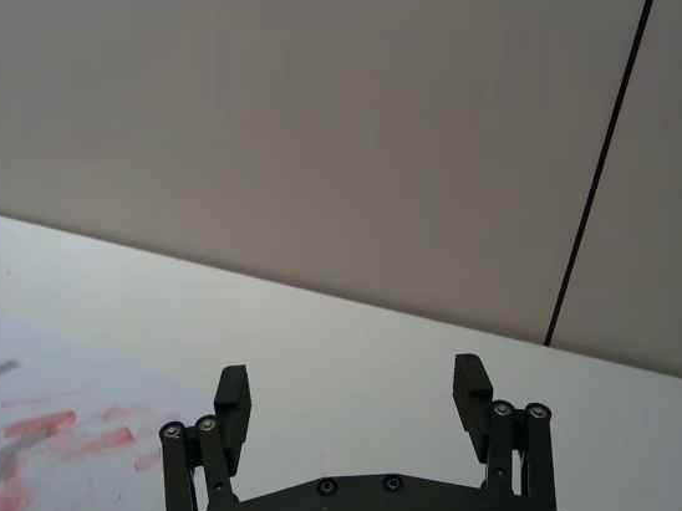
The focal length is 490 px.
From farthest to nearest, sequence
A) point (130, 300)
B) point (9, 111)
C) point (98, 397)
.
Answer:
point (9, 111) → point (130, 300) → point (98, 397)

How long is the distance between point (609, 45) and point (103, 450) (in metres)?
0.45

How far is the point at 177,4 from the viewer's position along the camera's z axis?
42.9 centimetres

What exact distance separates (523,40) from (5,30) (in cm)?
50.1

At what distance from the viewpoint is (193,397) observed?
35.7 centimetres

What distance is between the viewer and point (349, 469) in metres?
0.31

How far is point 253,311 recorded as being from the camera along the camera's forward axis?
0.45 m

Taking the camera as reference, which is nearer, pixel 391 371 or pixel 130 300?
pixel 391 371

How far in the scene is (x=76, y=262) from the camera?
1.676 feet

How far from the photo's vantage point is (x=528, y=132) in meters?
0.39

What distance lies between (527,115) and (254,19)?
24.1 cm

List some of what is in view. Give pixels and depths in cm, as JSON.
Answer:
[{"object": "paper", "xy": [16, 430], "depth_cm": 32.4}]

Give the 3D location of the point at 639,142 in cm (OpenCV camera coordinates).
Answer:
(22.5, -8.6, 36.5)

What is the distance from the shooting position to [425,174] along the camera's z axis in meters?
0.42

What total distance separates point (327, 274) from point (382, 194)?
0.337 feet

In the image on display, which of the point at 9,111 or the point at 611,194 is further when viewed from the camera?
the point at 9,111

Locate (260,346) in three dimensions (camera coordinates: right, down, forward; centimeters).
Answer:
(-6.7, 7.6, 41.1)

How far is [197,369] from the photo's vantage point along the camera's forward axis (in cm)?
38.2
